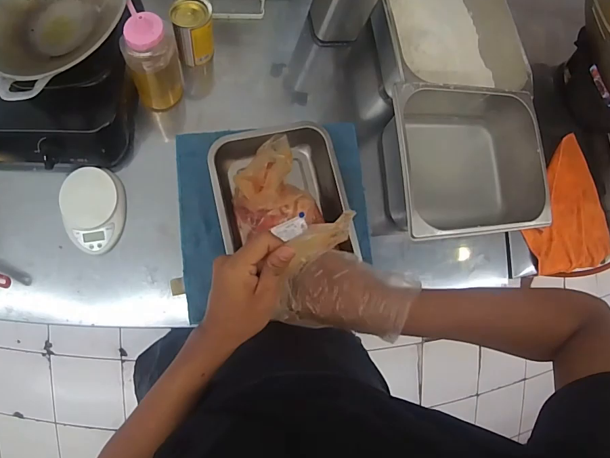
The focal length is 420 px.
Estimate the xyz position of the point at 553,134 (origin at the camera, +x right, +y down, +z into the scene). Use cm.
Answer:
(72.0, -23.7, 101.1)

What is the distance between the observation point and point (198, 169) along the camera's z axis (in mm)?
711

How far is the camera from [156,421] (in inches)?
15.38

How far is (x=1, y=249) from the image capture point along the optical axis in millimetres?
660

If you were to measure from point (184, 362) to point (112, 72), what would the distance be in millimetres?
483

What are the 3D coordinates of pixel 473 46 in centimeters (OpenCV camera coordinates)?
(41.4, -40.8, 85.5)

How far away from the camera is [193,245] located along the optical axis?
0.692 meters

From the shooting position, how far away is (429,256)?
0.779m

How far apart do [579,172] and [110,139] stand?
104.6 cm

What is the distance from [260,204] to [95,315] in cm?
35.0

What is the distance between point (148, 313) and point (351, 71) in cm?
71.6

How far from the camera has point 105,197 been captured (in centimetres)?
64.3

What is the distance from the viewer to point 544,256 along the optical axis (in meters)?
0.831

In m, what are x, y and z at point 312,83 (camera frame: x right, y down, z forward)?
(0.025, -0.383, 1.058)

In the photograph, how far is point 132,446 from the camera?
38.0 cm

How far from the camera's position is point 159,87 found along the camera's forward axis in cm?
64.5
